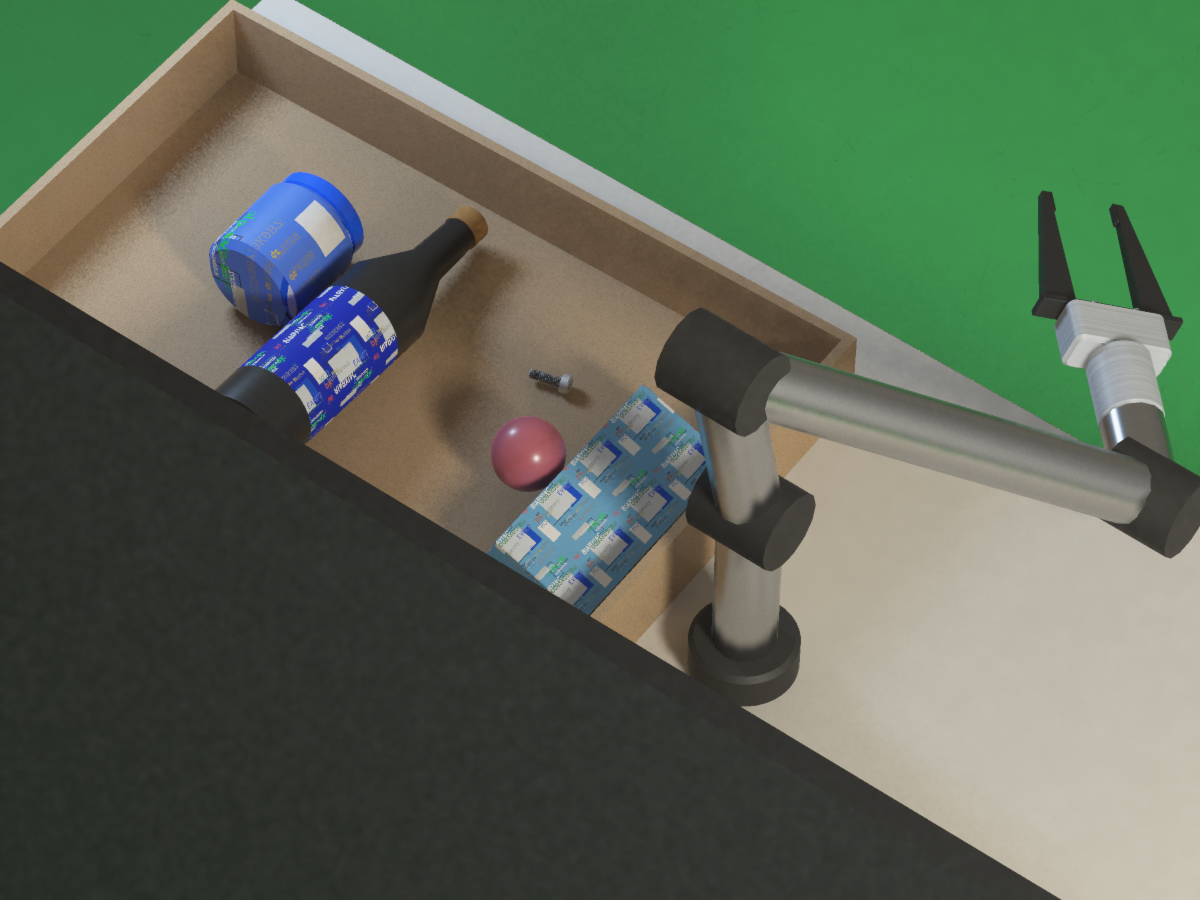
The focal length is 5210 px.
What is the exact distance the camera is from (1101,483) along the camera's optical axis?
3675mm

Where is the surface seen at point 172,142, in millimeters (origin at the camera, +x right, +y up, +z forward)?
(-340, 245, 4143)

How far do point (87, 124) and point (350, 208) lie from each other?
114.5 cm

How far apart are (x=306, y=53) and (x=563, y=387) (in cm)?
36.4

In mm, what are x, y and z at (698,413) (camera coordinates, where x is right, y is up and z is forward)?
(67, 25, 3538)

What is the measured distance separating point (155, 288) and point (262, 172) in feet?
0.475

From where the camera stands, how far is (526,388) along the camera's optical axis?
13.075 feet

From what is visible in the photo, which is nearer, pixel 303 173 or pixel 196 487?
pixel 196 487

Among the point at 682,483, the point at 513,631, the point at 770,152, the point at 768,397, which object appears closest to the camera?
the point at 513,631

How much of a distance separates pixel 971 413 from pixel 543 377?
47.1 centimetres

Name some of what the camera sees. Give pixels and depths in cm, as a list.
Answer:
- ball (527,453): 385.3 cm
- jar (286,249): 396.7 cm

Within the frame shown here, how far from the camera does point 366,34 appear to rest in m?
5.182

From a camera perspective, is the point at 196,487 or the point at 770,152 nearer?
the point at 196,487

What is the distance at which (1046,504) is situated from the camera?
12.865 feet

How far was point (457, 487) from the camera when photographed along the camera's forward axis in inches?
154.47

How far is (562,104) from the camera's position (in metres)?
5.124

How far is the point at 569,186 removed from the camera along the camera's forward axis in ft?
13.189

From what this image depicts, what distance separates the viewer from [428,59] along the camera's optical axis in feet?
16.933
